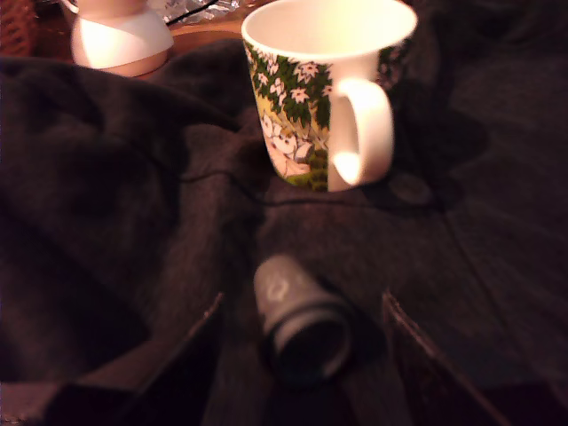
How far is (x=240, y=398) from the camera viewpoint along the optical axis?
0.139 metres

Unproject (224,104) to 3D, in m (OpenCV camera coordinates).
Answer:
(-0.037, -0.070, 0.260)

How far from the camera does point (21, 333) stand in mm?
134

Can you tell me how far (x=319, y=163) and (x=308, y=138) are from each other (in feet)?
0.054

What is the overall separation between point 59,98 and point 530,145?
0.255m

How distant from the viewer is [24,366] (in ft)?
0.426

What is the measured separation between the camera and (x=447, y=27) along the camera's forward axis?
1.044 ft

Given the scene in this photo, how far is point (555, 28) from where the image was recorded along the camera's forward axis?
0.335 metres

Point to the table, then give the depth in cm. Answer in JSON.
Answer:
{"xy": [106, 222], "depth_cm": 18.2}

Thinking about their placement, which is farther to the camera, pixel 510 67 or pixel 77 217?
pixel 510 67

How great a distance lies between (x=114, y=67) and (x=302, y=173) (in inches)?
8.56

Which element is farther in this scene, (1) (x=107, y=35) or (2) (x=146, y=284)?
(1) (x=107, y=35)

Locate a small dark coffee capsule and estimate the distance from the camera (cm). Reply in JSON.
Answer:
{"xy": [302, 320], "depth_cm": 12.7}

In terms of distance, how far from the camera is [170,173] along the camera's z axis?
0.214 m

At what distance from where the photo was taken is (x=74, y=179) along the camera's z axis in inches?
7.05

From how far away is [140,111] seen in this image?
0.213 meters

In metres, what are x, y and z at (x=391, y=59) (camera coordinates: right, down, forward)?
(0.046, -0.065, 0.171)

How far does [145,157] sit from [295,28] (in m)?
0.103

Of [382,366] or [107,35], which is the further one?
[107,35]

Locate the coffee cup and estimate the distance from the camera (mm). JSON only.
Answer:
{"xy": [324, 93], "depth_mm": 174}
